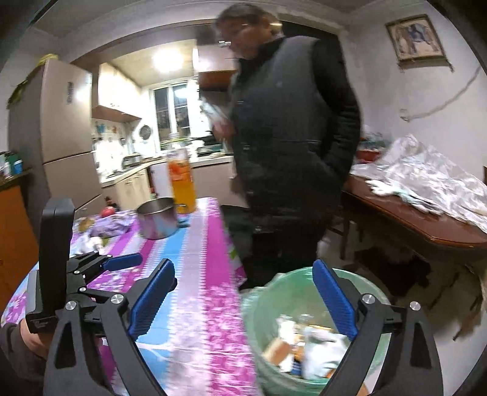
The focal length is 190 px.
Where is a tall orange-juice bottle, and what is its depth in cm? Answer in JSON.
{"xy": [178, 158], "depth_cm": 59.2}
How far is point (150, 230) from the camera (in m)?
0.49
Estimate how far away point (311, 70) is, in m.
0.37
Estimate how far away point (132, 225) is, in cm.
60.1
